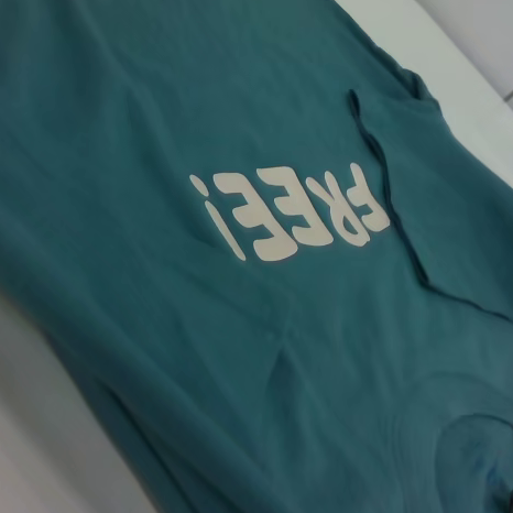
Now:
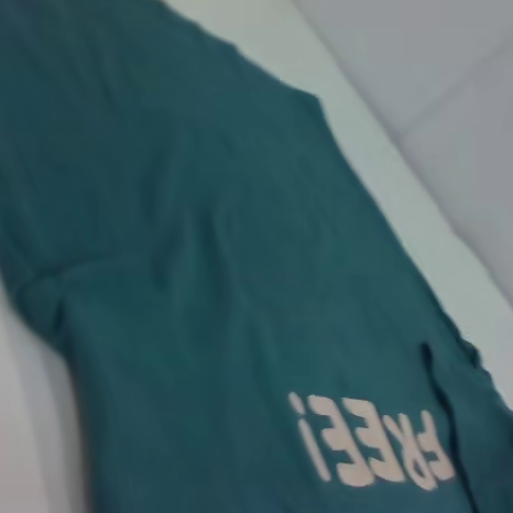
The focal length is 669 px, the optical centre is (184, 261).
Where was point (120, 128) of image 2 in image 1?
out of view
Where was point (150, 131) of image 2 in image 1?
out of view
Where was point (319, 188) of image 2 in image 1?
out of view
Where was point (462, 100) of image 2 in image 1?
out of view
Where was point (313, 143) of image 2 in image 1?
out of view
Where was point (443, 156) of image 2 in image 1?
out of view
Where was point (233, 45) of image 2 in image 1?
out of view
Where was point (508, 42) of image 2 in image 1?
out of view
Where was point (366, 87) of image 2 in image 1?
out of view
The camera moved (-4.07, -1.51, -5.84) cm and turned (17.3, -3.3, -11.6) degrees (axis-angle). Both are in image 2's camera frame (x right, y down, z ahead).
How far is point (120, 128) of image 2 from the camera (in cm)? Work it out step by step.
Same point in image 1: out of view, so can't triangulate
Depth ≈ 44.6 cm
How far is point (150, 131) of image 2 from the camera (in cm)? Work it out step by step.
Same point in image 1: out of view, so can't triangulate
Depth ≈ 47.7 cm
